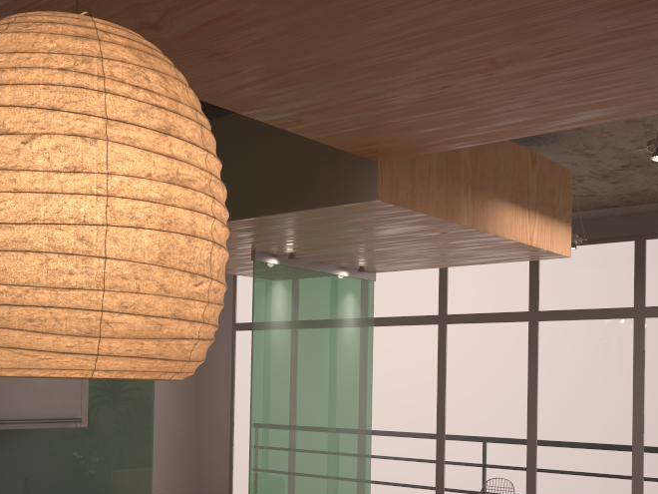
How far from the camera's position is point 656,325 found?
760 centimetres

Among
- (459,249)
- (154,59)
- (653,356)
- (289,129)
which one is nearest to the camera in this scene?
(154,59)

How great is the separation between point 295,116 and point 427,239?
1.88 metres

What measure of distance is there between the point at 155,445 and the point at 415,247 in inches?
244

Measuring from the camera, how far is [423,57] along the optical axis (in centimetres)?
287

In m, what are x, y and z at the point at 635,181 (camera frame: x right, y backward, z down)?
(2.41, -7.00, -0.51)

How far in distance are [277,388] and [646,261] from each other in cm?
376

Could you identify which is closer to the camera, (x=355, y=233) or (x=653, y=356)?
(x=355, y=233)

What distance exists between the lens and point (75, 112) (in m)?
1.00

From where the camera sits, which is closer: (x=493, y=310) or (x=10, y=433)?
(x=10, y=433)

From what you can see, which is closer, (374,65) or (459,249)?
(374,65)

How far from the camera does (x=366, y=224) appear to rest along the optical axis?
4767mm

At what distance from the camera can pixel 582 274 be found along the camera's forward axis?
8.10 m

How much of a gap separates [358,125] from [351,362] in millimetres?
3166

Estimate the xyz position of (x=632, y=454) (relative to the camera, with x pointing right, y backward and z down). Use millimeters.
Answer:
(2676, -7539, 1814)

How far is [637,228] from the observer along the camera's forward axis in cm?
780

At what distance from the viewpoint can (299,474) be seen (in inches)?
233

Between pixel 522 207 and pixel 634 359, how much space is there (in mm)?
3082

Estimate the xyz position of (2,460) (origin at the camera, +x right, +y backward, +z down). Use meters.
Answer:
(-1.60, -4.24, 1.04)

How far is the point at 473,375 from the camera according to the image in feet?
28.5

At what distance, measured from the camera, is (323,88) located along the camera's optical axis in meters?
3.18

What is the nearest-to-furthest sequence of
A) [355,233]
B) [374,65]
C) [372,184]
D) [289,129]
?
1. [374,65]
2. [289,129]
3. [372,184]
4. [355,233]

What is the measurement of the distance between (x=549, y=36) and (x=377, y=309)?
22.9ft
